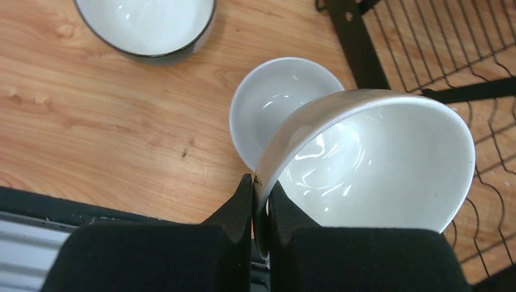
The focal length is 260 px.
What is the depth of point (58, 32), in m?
0.263
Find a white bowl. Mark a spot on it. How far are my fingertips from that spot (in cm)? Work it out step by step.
Where the fingertips would meet: at (261, 181), depth ≈ 14.9 cm
White bowl: at (289, 80), depth ≈ 26.0 cm
Forward = object depth - fingertip depth = 26.0 - 14.9 = 11.1 cm
Right of the fingertips ≈ 2.7 cm
Down from the fingertips ≈ -8.6 cm
Distance = sqrt(forward^2 + right^2 + down^2) = sqrt(11.1^2 + 2.7^2 + (-8.6)^2) = 14.3 cm
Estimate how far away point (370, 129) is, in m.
0.163
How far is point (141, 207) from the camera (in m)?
0.277
